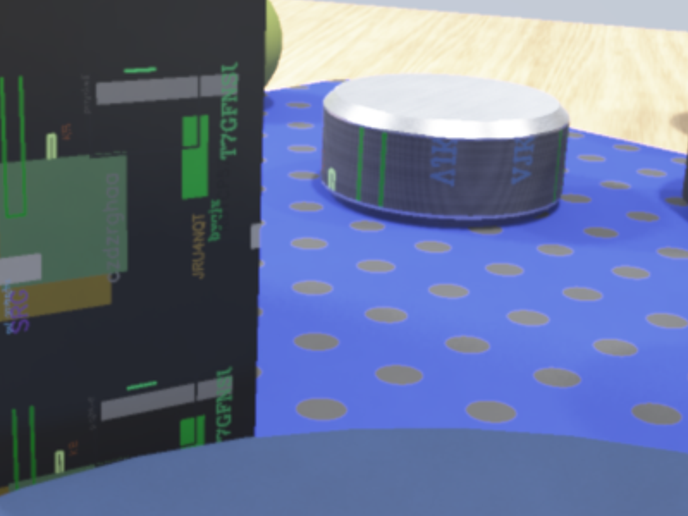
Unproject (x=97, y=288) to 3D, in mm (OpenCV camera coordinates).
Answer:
(-43, 5, 227)

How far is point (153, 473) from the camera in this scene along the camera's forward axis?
0.745ft

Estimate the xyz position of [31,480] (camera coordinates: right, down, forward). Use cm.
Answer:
(-5.5, 3.9, 23.2)

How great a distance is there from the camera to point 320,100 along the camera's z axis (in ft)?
1.95

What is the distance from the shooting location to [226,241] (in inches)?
9.36

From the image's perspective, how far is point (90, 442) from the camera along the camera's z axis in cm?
23.6

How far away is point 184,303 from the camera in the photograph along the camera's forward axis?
23.7cm

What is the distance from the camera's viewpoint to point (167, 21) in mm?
219

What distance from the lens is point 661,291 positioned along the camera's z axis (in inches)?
14.76

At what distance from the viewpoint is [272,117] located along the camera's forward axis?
1.826ft
